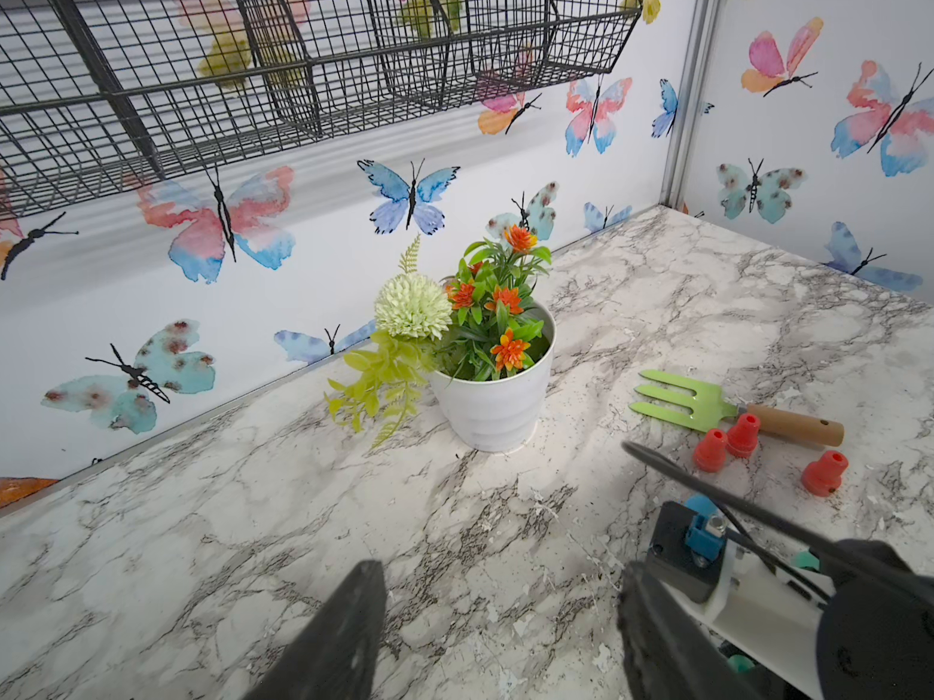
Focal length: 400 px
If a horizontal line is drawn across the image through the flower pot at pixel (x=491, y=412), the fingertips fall below it.
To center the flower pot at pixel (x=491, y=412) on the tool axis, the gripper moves 0.3 cm to the left and 11.8 cm down.
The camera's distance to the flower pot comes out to 35.2 cm.
